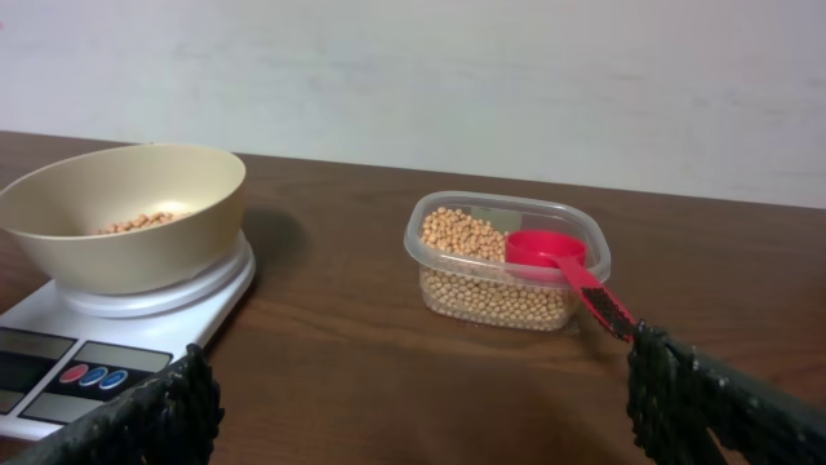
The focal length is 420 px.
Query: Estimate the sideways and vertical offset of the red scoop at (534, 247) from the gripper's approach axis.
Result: 10.5 centimetres right and 9.0 centimetres down.
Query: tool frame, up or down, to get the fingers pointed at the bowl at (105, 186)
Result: Down.
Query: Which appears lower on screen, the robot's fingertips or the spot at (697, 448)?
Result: The spot at (697, 448).
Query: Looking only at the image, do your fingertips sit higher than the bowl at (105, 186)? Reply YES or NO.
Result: NO.
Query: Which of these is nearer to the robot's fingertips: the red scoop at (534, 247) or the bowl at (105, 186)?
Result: The red scoop.
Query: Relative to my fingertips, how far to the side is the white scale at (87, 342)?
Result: 22.3 centimetres left.
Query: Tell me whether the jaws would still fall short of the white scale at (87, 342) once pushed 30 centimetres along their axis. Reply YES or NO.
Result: NO.
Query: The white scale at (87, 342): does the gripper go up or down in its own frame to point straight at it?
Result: Down.
